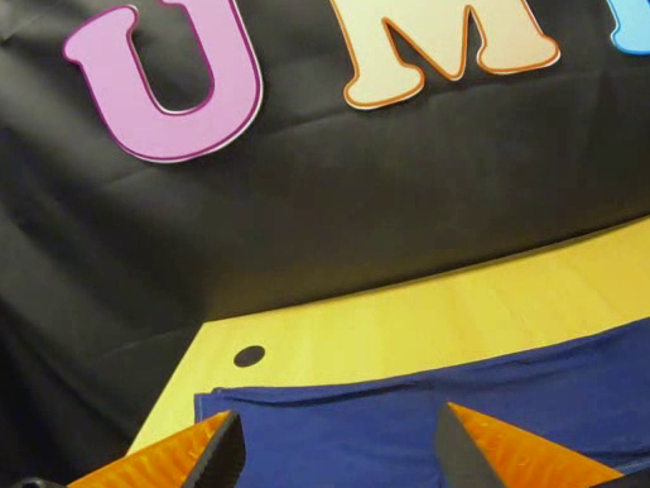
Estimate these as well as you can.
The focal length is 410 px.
**Question:** Which is the more faraway one, the wooden table at (486, 302) or the spot at pixel (621, 364)?
**Answer:** The wooden table at (486, 302)

**Question:** How far is the spot at pixel (44, 129) from where the picture was taken? Answer in millimetres.
**Answer:** About 535 mm

**Question:** In this image, which is closer: the spot at pixel (118, 223) or the spot at pixel (530, 482)?
**Answer:** The spot at pixel (530, 482)

